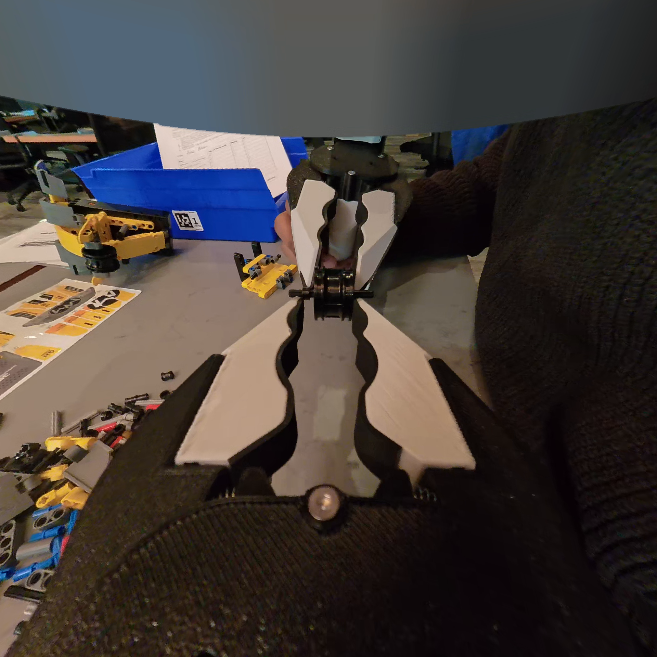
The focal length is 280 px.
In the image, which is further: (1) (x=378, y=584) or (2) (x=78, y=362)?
(2) (x=78, y=362)

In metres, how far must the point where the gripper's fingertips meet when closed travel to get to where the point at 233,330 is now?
0.16

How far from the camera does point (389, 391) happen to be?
81 mm

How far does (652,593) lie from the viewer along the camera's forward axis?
0.300 feet

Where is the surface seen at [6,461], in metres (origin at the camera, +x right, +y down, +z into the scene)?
(-0.213, 0.088, 0.183)

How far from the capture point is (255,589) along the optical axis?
0.137 feet

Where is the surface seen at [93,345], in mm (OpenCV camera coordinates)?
(-231, 17, 271)

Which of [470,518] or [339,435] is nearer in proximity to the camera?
[470,518]

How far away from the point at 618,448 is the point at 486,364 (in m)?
0.11

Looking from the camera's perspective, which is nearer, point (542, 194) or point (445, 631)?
point (445, 631)

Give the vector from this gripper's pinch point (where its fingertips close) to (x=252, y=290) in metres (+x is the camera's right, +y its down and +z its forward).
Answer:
(-0.090, -0.030, 0.170)

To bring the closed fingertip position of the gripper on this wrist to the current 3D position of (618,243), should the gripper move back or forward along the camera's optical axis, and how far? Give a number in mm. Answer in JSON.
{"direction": "back", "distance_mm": 39}

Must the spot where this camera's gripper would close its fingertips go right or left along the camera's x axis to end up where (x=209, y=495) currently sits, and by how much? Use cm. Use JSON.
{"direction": "left", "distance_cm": 2.4}

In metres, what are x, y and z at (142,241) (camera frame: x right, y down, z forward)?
(-0.234, -0.109, 0.347)

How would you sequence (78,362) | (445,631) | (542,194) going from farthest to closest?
(78,362) → (542,194) → (445,631)

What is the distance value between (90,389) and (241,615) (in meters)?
0.27

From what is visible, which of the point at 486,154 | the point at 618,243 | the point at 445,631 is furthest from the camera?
the point at 486,154

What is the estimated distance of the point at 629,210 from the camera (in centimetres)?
11.0

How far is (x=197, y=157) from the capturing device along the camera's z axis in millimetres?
502

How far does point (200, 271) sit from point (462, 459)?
378 millimetres

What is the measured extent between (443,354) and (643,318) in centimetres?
14.3

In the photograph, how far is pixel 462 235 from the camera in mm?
343

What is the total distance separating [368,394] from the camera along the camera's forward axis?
80mm

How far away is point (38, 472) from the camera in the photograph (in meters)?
0.17

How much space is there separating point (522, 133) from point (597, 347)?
0.17m

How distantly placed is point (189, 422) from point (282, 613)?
47 millimetres

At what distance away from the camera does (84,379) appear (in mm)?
240
